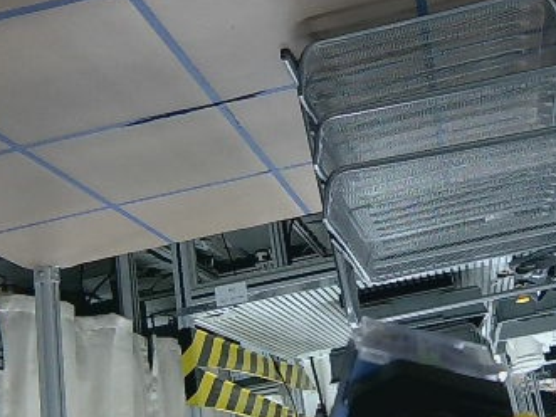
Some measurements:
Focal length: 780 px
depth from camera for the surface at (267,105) about 90.0 cm
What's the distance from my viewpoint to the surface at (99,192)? about 109.1 cm
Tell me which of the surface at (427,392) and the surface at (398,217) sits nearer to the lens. the surface at (427,392)
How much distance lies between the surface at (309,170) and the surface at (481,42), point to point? about 39.1 cm
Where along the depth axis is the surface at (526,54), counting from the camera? about 79.5 cm
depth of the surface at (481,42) about 78.1 cm
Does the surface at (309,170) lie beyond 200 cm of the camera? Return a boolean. false
